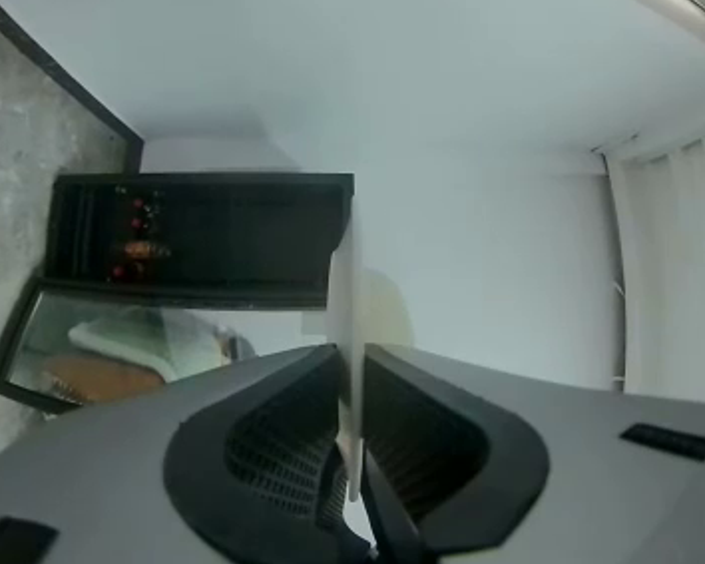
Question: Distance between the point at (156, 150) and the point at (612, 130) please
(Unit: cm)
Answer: 219.4 centimeters

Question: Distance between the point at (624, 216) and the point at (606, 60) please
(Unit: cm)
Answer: 114.6 centimeters

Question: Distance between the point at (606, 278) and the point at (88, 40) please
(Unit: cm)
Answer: 253.2 centimeters

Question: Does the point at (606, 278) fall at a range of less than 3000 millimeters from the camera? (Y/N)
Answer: Y

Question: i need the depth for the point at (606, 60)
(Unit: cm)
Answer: 61.7 centimeters

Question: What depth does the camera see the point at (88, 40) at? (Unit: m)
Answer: 0.448 meters

